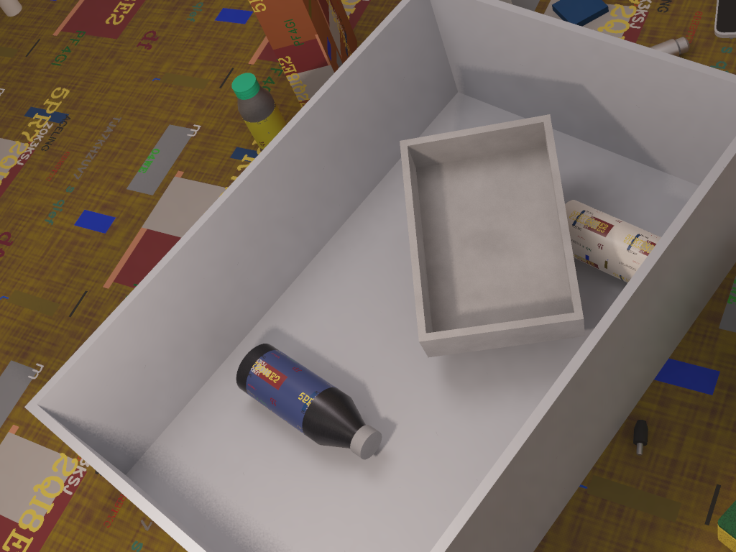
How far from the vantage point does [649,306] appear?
2.659 feet

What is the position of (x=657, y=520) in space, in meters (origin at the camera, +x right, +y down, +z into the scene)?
(0.247, 0.209, 0.836)

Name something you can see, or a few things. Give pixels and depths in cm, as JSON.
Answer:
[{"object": "tile", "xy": [580, 11], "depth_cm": 118.4}, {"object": "bin", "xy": [489, 238], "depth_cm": 97.6}]

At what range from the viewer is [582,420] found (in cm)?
80.3

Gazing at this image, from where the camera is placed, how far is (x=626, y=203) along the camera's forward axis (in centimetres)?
101.9

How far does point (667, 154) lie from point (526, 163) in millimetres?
145

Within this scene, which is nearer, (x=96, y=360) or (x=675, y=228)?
(x=675, y=228)

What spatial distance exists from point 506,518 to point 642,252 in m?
0.303

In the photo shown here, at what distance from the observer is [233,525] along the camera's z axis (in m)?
0.945

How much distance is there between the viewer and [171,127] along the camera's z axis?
1.296 metres

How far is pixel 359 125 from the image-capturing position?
1.062m

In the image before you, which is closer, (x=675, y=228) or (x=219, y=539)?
(x=675, y=228)

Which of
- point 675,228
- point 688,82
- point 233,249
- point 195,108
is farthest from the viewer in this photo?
point 195,108

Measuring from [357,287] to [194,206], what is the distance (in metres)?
0.266

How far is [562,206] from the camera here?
91.8 cm

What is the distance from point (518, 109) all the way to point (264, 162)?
0.321 metres

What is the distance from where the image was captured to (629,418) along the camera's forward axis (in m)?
0.893

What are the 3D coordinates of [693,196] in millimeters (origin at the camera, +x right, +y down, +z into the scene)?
(267, -65, 801)
